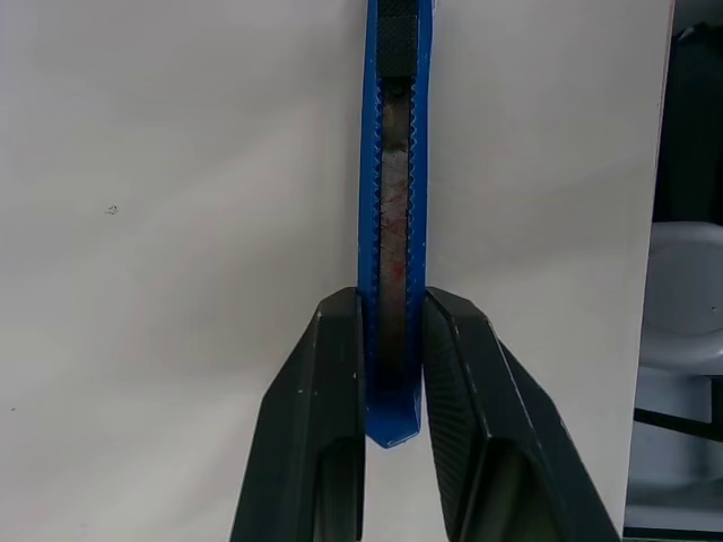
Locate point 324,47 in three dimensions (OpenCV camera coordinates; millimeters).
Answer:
(-8, -53, 102)

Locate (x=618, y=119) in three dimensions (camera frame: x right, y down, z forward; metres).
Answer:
(0.064, -0.038, 0.108)

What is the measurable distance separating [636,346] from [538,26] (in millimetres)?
83

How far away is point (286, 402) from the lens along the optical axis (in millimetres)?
65

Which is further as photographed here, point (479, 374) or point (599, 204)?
point (599, 204)

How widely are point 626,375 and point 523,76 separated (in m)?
0.077

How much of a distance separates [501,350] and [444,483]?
2.5 cm

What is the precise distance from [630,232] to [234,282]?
3.82 inches

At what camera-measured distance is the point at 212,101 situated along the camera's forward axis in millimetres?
104

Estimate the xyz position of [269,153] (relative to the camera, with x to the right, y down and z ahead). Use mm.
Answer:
(-21, -28, 102)

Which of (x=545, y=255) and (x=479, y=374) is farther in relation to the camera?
(x=545, y=255)

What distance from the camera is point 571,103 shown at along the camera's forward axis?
107mm

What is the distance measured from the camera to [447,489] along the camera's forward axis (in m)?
0.072

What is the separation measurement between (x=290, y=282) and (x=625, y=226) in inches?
3.26

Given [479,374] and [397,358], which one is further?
[397,358]

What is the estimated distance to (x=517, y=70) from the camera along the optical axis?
0.346ft

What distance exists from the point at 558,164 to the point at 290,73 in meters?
0.067

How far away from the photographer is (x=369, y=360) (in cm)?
9.2

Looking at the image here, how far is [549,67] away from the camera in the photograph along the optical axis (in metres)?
0.107

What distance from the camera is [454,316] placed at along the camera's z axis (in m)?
0.076

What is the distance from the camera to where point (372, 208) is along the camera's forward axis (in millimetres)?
94
